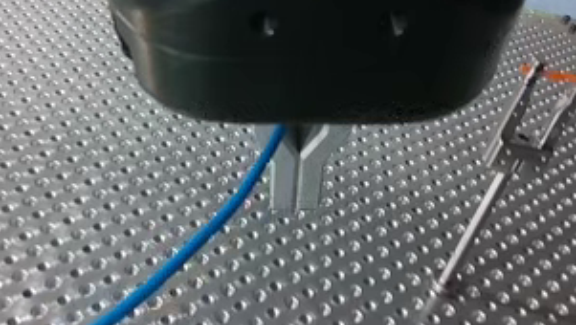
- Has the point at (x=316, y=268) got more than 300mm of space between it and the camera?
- Yes.
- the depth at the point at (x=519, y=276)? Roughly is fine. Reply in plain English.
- Depth: 416mm.
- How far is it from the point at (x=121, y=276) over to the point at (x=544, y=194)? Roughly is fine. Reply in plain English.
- About 351mm.
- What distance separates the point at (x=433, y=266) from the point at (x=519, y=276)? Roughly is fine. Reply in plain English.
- Estimated: 63mm.
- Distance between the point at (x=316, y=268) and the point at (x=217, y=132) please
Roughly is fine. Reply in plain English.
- Roughly 156mm in a straight line.
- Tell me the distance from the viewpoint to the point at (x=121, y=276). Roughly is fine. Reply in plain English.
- Somewhere near 347mm.
